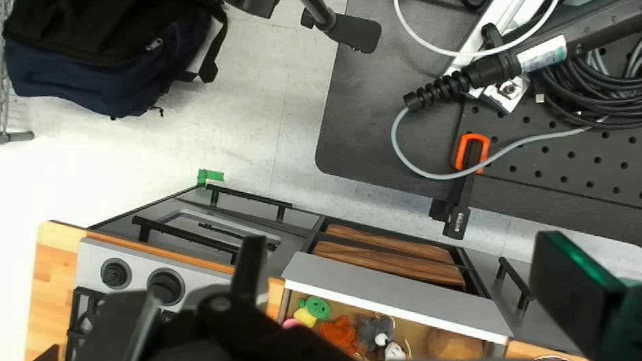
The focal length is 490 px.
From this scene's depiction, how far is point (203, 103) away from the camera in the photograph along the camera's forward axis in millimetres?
1288

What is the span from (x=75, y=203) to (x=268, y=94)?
642 millimetres

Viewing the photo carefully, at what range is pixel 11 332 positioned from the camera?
149.1cm

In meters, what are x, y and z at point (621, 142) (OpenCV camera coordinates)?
(0.366, -0.045, 0.600)

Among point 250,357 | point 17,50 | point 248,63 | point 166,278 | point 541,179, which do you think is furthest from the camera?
point 248,63

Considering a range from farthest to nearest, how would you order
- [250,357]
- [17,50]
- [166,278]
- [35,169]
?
1. [35,169]
2. [17,50]
3. [166,278]
4. [250,357]

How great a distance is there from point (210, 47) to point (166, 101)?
185 mm

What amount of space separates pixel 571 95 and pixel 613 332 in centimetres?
54.4

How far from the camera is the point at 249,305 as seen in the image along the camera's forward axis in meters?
0.116

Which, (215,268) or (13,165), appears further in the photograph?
(13,165)

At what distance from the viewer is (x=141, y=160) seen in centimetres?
133.9

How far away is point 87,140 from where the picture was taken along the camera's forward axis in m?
1.356

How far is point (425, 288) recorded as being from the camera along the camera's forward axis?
801 mm

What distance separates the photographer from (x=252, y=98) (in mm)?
1264

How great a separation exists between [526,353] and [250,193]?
0.810 m

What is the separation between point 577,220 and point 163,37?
0.863m

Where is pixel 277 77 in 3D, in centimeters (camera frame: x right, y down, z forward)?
(-10.9, -25.8, 124.7)

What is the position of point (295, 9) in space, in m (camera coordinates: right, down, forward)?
(-0.063, -0.415, 1.217)

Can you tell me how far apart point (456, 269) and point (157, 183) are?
2.735 ft

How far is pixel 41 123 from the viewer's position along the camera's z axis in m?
1.372

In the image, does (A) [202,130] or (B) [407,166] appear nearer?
(B) [407,166]

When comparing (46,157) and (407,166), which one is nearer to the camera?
(407,166)

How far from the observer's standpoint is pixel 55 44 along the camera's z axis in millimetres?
945
